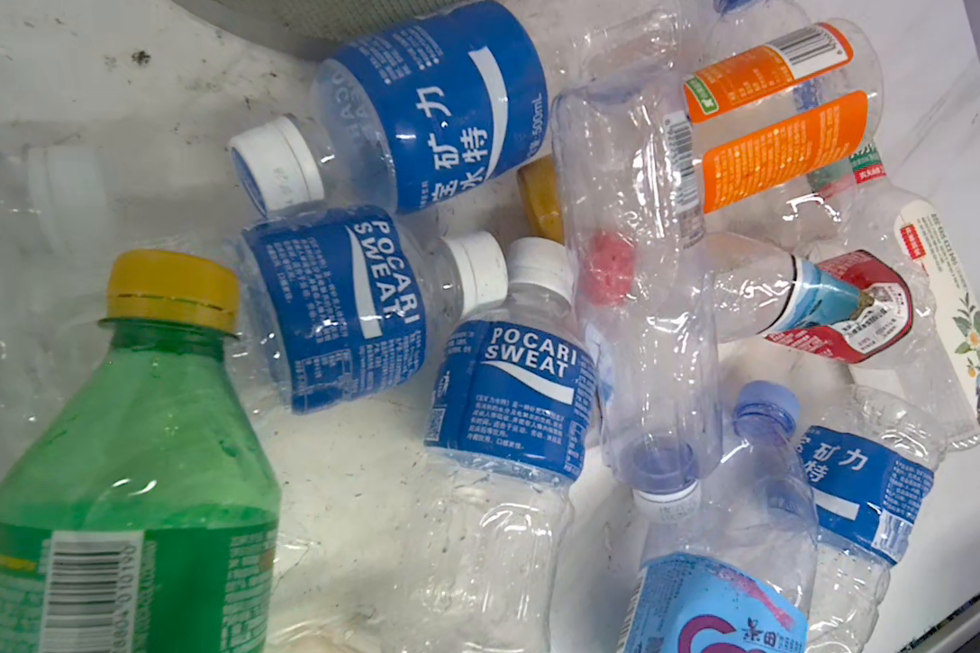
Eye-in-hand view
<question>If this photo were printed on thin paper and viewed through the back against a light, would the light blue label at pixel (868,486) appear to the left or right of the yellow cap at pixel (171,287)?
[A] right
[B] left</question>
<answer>[B]</answer>
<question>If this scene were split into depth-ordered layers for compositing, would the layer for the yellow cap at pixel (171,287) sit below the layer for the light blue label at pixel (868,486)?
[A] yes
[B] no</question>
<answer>[B]</answer>
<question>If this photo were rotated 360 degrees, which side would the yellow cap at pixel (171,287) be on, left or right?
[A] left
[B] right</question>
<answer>[A]</answer>
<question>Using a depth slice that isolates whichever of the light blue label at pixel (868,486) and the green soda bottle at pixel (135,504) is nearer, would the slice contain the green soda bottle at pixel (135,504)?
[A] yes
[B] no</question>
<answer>[A]</answer>
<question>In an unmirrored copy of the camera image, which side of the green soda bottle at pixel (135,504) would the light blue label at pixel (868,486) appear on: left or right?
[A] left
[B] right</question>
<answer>[B]</answer>
